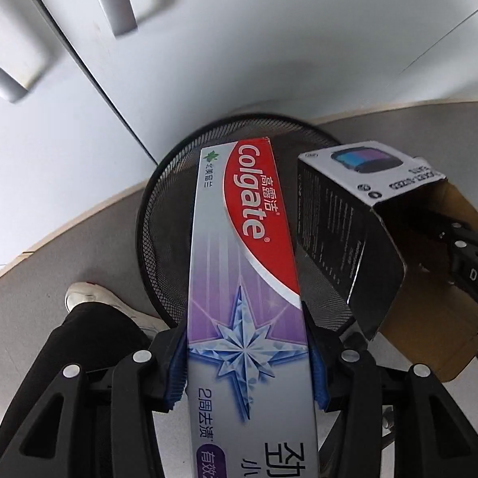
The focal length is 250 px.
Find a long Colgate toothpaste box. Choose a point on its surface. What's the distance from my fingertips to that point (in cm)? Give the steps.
Where the fingertips would meet: at (247, 312), depth ≈ 13.1 cm
Long Colgate toothpaste box: at (250, 380), depth ≈ 8.2 cm
Forward = object depth - fingertip depth = 8.2 - 13.1 = -4.9 cm
Right of the fingertips ≈ 0.1 cm
Down from the fingertips ≈ 1.4 cm
Distance = √(forward² + right² + down²) = √((-4.9)² + 0.1² + 1.4²) = 5.1 cm
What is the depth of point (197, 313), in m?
0.097
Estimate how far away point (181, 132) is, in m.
0.261
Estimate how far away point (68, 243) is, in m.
0.446
